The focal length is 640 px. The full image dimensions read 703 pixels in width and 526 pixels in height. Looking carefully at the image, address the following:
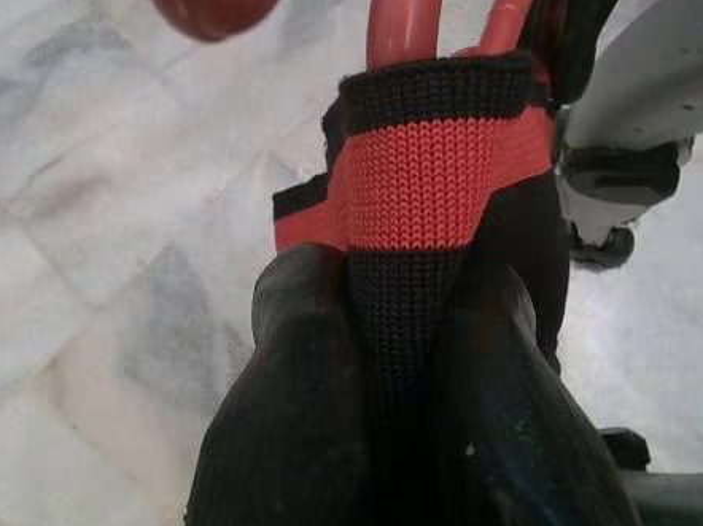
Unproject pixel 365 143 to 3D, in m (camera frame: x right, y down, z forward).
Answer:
(0.002, -0.013, 0.070)

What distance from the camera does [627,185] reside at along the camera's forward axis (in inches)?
16.43

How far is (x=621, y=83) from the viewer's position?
0.360 metres

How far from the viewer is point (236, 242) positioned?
0.818 metres

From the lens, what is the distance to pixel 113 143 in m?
0.844

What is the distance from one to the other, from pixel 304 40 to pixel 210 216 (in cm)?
27.6

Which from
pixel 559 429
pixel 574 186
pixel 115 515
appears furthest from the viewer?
pixel 115 515

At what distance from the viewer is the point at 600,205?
1.598 ft

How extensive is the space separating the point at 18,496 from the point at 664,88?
0.804 meters

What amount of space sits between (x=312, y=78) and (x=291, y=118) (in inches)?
2.48

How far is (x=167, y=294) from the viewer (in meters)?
0.805

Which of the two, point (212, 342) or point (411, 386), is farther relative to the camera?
point (212, 342)

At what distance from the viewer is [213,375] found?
786 millimetres

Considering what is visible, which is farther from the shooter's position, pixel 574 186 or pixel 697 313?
pixel 697 313

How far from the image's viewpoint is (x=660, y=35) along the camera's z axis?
326mm

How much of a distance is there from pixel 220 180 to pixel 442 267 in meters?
0.792

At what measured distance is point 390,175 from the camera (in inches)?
2.69

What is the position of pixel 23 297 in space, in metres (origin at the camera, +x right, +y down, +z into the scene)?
(-0.423, 0.046, 0.808)

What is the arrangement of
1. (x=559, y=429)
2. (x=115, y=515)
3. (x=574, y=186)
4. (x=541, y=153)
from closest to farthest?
(x=559, y=429) → (x=541, y=153) → (x=574, y=186) → (x=115, y=515)

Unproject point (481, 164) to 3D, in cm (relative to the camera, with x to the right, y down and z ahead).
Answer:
(1.4, -1.0, 6.8)

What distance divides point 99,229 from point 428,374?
82.8 centimetres

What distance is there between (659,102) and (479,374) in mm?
334

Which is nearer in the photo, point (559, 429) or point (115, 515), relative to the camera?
point (559, 429)
